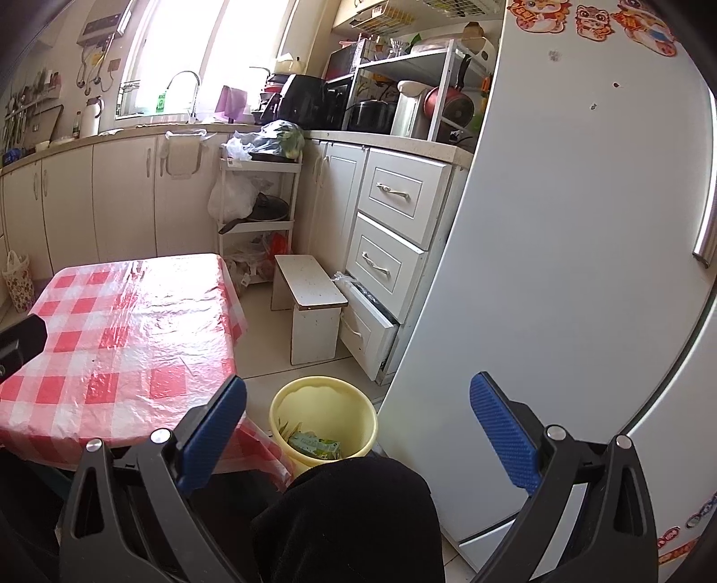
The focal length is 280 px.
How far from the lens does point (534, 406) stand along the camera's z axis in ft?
0.846

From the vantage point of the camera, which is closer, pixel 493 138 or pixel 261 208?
pixel 493 138

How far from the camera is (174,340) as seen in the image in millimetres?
314

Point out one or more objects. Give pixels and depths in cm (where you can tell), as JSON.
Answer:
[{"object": "green carton", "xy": [314, 446], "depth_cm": 54.4}, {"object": "dark-clad knee", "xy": [354, 516]}, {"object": "small white stool", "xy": [312, 298], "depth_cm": 78.4}, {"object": "white fridge", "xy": [560, 269], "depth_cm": 21.2}, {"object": "yellow bin", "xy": [325, 419], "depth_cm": 58.4}]

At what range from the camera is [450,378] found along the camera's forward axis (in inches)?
14.86

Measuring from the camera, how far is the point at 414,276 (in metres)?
0.637

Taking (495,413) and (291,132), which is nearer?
(495,413)

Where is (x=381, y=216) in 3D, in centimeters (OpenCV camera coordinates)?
(5.8, -22.5, 70.2)

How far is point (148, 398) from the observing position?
0.231 meters

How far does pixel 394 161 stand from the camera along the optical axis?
2.065 feet

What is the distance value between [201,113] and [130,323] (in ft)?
4.642

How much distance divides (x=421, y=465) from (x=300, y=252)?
95.9 centimetres

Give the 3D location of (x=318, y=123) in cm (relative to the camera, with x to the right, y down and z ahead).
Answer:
(-19.2, -84.1, 110.3)

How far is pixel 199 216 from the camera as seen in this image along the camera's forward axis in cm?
101.8

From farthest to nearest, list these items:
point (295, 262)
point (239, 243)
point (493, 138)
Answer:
1. point (239, 243)
2. point (295, 262)
3. point (493, 138)

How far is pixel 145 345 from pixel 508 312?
459mm

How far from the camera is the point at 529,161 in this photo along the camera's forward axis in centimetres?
20.0

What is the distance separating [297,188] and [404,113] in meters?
0.520
